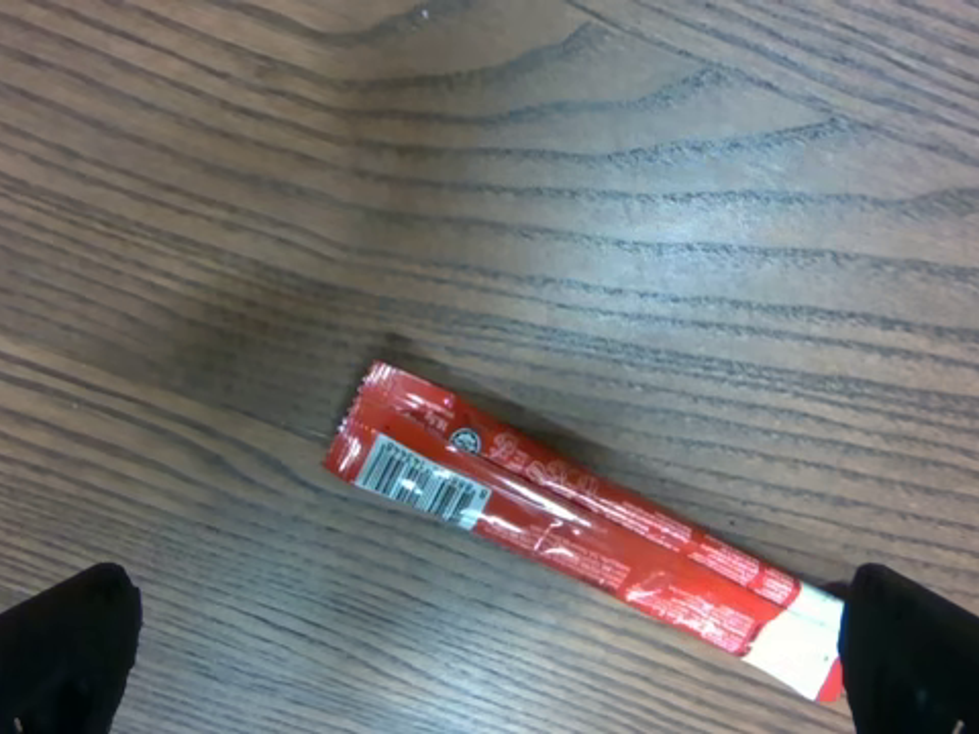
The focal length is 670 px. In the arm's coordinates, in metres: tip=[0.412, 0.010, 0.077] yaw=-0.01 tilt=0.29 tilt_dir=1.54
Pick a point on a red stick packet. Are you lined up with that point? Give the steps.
Red stick packet: at (388, 455)
Spot straight below the gripper: (473, 454)
Offset right in the picture ≈ -0.022 m
Offset up in the picture ≈ -0.001 m
Picture right, in the arm's axes = (cos(yaw), sin(yaw)) = (cos(-0.01), sin(-0.01)) = (1.000, -0.010)
Picture up, in the arm's axes = (-sin(yaw), cos(yaw)) = (0.010, 1.000)
Move = offset right · picture right + offset up · picture up = -0.022 · (1.000, -0.010) + (-0.001) · (0.010, 1.000) = (-0.022, -0.001) m
Target = tip + move = (0.412, 0.010) + (-0.022, -0.001) = (0.390, 0.009) m
Distance to move = √((-0.022)² + (-0.001)²) = 0.022 m
Lined up (within 0.02 m)? 0.022 ≥ 0.02, so no
